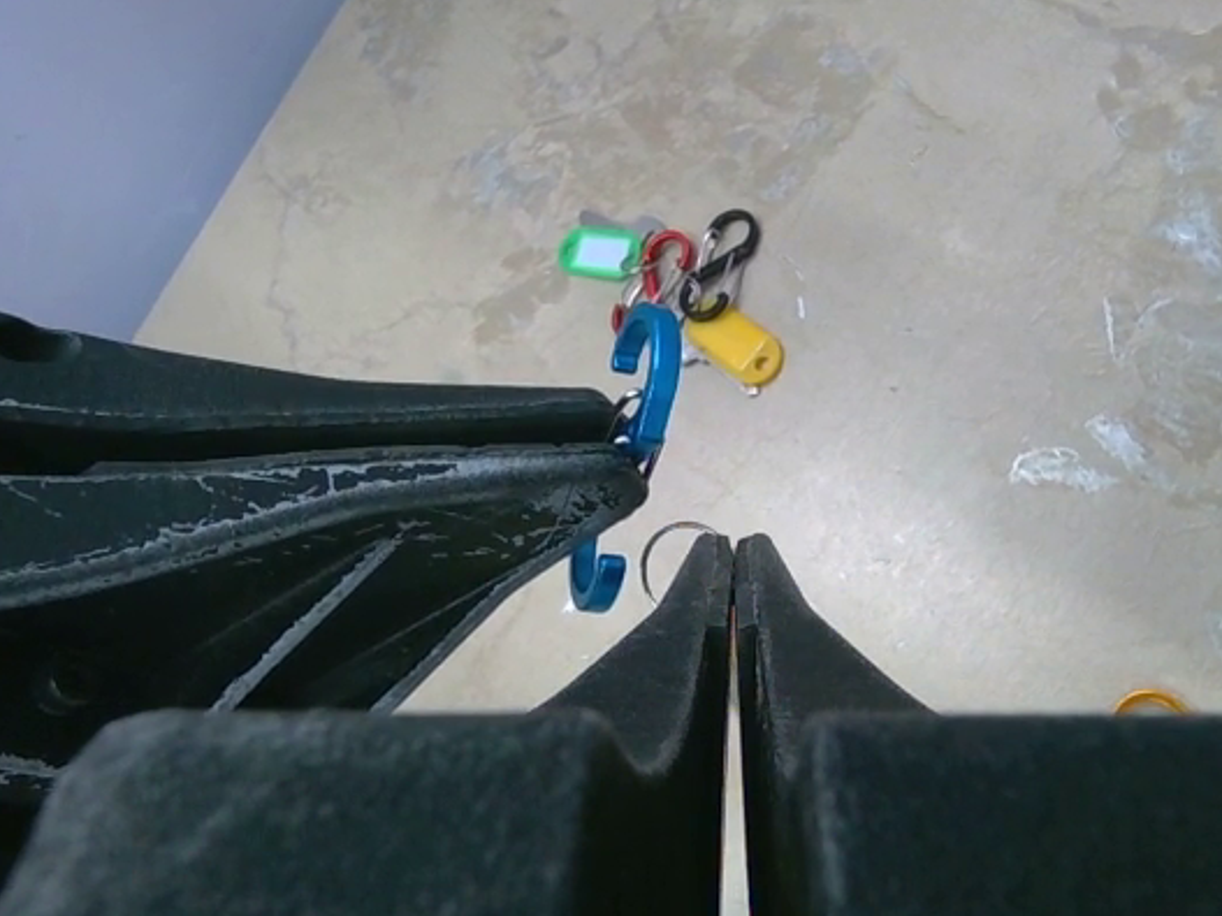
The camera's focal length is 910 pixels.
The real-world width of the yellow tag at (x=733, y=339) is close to 2.2 cm.
